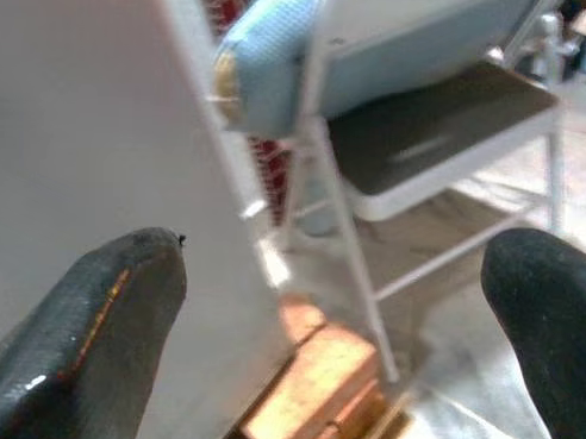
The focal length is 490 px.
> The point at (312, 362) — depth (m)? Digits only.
0.731
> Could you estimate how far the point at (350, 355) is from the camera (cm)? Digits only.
72.5
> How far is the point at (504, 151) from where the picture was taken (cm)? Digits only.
73.3
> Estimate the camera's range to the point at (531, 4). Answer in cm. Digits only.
71.3
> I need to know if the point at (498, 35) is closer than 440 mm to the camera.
no
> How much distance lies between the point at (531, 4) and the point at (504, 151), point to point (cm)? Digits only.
22.2
